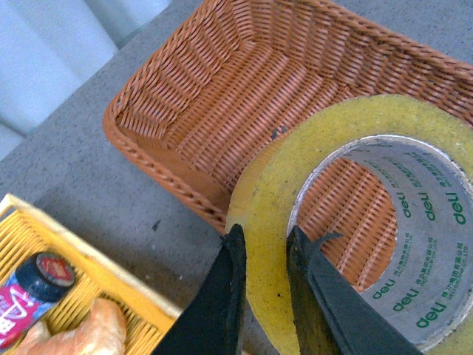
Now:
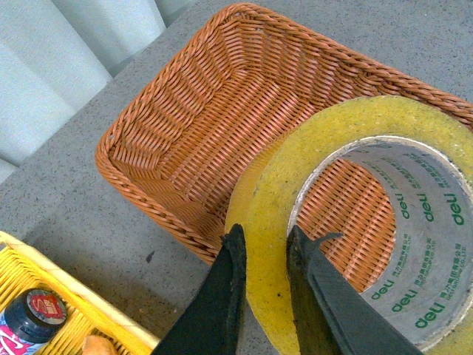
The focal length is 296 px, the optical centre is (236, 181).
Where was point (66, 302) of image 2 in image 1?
[74, 267]
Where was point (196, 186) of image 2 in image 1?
[203, 155]
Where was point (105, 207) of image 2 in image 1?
[112, 177]
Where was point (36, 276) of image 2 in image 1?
[45, 240]
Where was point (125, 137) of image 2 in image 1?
[132, 105]
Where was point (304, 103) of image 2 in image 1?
[313, 75]
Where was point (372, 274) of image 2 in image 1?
[377, 244]
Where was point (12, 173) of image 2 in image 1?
[20, 143]
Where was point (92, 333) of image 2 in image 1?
[99, 296]
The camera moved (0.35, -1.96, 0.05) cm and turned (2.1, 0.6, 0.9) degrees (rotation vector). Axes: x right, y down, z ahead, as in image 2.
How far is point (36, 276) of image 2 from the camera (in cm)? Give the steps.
In image 1: (45, 240)
Lens distortion: small
Without the rotation = (45, 240) rotated by (-2.1, -0.6, -0.9) degrees = (40, 255)
Shift in y = 255 − 276 = -21 px
Pixels from centre = 255 − 181 = 74 px
Depth = (focal length × move down − pixels from centre × move ahead) / shift = (296 × (-1.96) − 74 × 0.05) / (-21) = (-580.16 − 3.7) / (-21) = -583.86 / (-21) = 27.8 cm
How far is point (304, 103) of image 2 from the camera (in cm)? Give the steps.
In image 1: (313, 75)
Lens distortion: small
Without the rotation = (313, 75) rotated by (-2.1, -0.6, -0.9) degrees = (307, 86)
Shift in y = 86 − 103 = -17 px
Pixels from centre = 86 − 181 = -95 px
Depth = (focal length × move down − pixels from centre × move ahead) / shift = (296 × (-1.96) − (-95) × 0.05) / (-17) = (-580.16 − (-4.75)) / (-17) = -575.41 / (-17) = 33.8 cm
